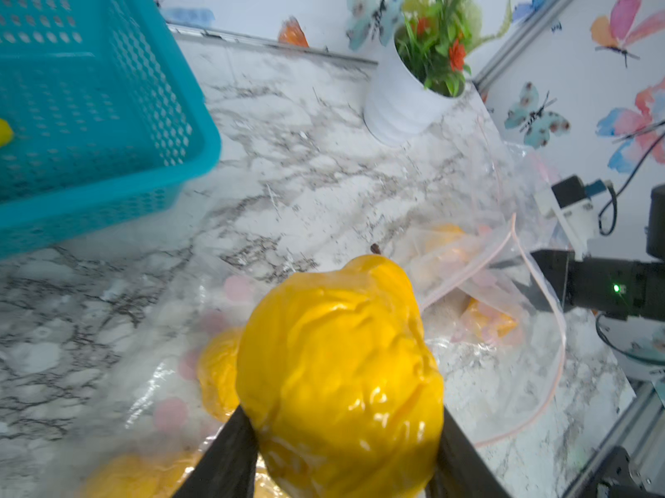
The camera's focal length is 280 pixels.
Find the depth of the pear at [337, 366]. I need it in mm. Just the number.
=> 68
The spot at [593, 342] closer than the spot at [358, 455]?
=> Nope.
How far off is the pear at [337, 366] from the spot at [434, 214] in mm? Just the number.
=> 444
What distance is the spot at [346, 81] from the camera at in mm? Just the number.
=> 493
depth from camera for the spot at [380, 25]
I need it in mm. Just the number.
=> 512
